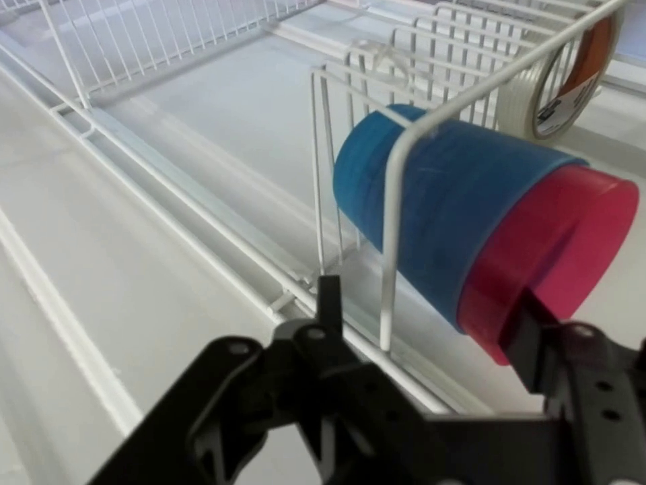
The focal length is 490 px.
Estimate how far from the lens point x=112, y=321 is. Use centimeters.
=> 26.7 cm
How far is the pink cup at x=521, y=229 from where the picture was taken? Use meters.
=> 0.160 m
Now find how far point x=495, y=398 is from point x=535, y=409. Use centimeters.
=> 1.7 cm
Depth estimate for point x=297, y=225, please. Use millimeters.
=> 307 mm
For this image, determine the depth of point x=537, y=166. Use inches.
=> 6.5 in
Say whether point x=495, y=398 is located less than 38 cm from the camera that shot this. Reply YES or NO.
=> YES
